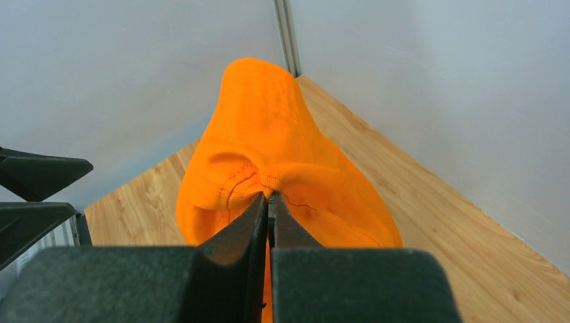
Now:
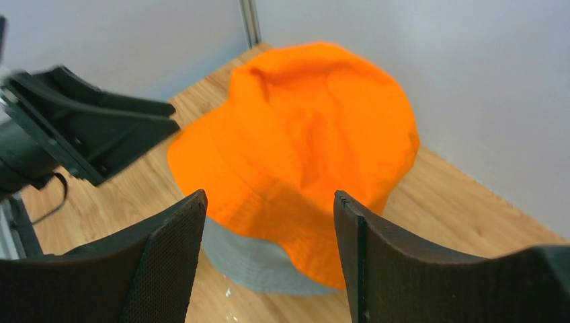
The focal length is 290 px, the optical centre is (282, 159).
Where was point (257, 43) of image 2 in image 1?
[297, 76]
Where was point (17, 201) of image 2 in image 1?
[81, 216]
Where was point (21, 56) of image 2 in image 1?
[92, 98]
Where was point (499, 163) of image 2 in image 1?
[542, 224]
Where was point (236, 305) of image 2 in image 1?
out of view
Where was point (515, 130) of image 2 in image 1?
[560, 195]
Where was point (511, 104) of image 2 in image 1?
[553, 168]
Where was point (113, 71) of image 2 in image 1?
[164, 106]
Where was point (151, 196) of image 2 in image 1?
hidden
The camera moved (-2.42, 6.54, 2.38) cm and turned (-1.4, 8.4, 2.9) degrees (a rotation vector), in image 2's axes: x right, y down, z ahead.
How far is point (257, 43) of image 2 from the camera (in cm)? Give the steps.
Match in image 1: (297, 76)
Lens distortion: small
With the camera's turn undone = (297, 76) rotated by (1.4, -8.4, -2.9) degrees = (250, 68)
Shift in y = 68 - 43 = 25 px
Pixels from centre = 68 - 159 = -91 px
Depth = (focal length * move down - pixels from centre * move ahead) / shift = (290 * 6.54 - (-91) * 2.38) / 25 = (1896.6 - (-216.58)) / 25 = 2113.18 / 25 = 84.5 cm
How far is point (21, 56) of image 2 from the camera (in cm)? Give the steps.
Match in image 1: (92, 98)
Lens distortion: small
With the camera's turn undone = (92, 98) rotated by (1.4, -8.4, -2.9) degrees = (19, 95)
Shift in y = 95 - 56 = 39 px
Pixels from centre = 95 - 159 = -64 px
Depth = (focal length * move down - pixels from centre * move ahead) / shift = (290 * 6.54 - (-64) * 2.38) / 39 = (1896.6 - (-152.32)) / 39 = 2048.92 / 39 = 52.5 cm
